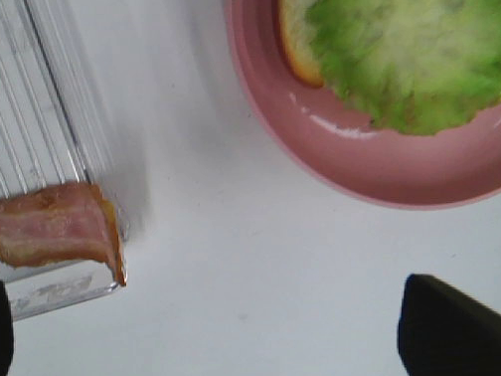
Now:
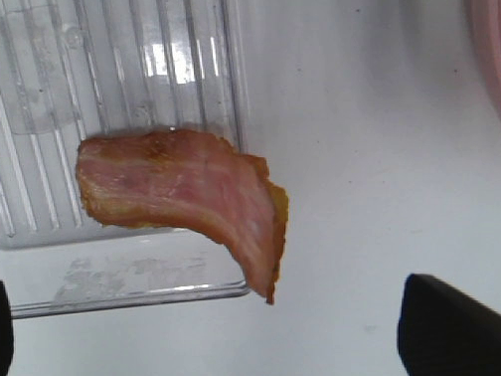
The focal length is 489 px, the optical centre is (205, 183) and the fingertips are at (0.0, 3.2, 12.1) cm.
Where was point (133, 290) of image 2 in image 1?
[36, 305]
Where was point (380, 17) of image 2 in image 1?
[189, 88]
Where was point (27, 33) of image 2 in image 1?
out of view
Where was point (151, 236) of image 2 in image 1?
[53, 270]
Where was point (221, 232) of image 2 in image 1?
[102, 254]
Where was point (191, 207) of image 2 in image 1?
[80, 241]
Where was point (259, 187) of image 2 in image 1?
[97, 204]
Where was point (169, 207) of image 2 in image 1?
[63, 244]
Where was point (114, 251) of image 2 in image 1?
[24, 285]
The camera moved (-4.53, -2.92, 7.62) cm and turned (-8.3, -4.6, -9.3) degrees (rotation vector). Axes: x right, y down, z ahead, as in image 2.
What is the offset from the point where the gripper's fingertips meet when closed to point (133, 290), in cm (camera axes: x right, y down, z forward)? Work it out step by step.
Match in image 1: (36, 305)
Lens distortion: small
Corrected for the turn = (36, 305) rotated by (8.3, 4.6, 9.3) degrees = (71, 206)
Disparity in y = 206 − 290 = -84 px
Pixels from centre = 206 − 183 = 23 px
Depth = (focal length × move down − pixels from centre × move ahead) ÷ disparity = (489 × (-2.92) − 23 × 7.62) ÷ (-84) = (-1427.88 − 175.26) ÷ (-84) = -1603.14 ÷ (-84) = 19.1 cm
Right of the camera = (x − centre x) × depth ÷ focal length = (133 − 205) × 19.1 ÷ 489 = -2.8 cm
Down from the camera = (y − centre y) × depth ÷ focal length = (290 − 183) × 19.1 ÷ 489 = 4.2 cm
Offset = (right, down, depth) − fingertips = (-2.8, 4.2, 19.1) − (0.0, 3.2, 12.1) = (-2.8, 1.0, 7.0) cm
Between the fingers? no
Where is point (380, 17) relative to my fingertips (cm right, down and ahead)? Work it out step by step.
Match in image 1: (189, 88)
Lens distortion: small
Corrected for the turn = (189, 88) rotated by (8.3, 4.6, 9.3) degrees = (250, 14)
Disparity in x = 250 − 380 = -130 px
Pixels from centre = 250 − 205 = 45 px
Depth = (focal length × move right − pixels from centre × move ahead) ÷ disparity = (489 × (-4.53) − 45 × 7.62) ÷ (-130) = (-2215.17 − 342.9) ÷ (-130) = -2558.07 ÷ (-130) = 19.7 cm
Right of the camera ≈ 6.9 cm
Down from the camera ≈ -6.6 cm
Offset = (right, down, depth) − fingertips = (6.9, -6.6, 19.7) − (0.0, 3.2, 12.1) = (6.9, -9.8, 7.6) cm
Between the fingers? no
